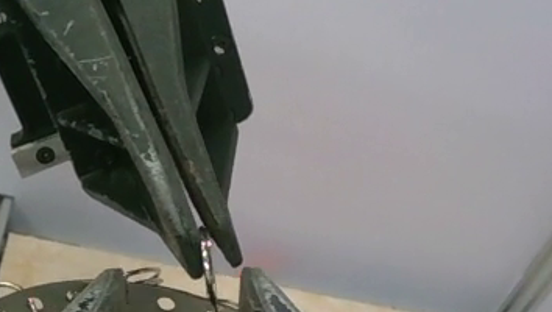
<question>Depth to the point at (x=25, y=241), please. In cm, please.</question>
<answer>74.3</answer>
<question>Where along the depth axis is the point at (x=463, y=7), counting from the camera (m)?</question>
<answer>0.764</answer>
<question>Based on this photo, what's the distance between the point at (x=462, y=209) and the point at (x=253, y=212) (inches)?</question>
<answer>10.9</answer>
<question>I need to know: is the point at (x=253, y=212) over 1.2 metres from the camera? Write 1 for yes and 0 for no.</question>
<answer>0</answer>
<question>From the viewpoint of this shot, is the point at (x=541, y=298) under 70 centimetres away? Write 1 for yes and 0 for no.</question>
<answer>0</answer>
